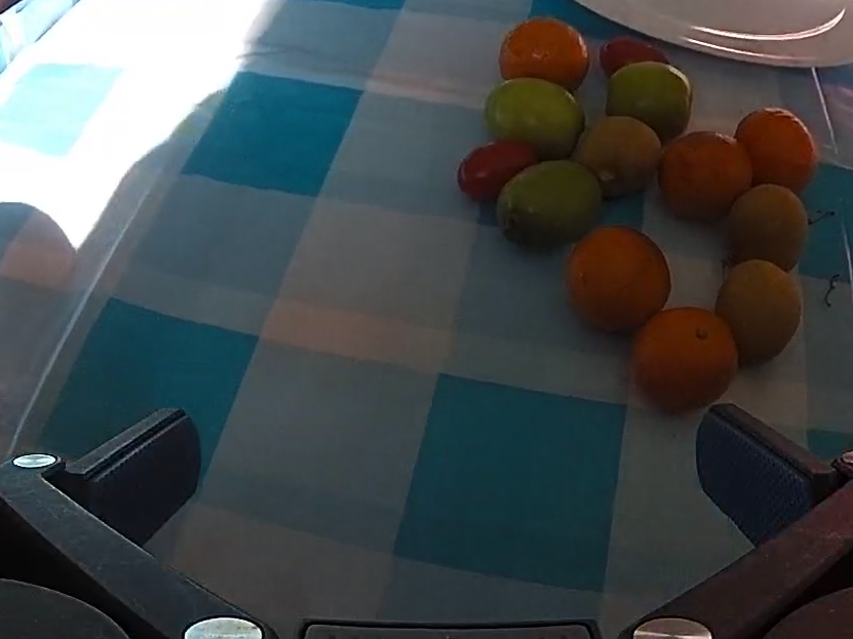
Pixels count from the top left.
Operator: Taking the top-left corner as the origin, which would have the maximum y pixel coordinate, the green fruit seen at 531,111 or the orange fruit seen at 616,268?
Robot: The orange fruit
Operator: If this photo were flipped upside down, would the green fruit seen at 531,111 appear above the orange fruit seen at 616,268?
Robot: No
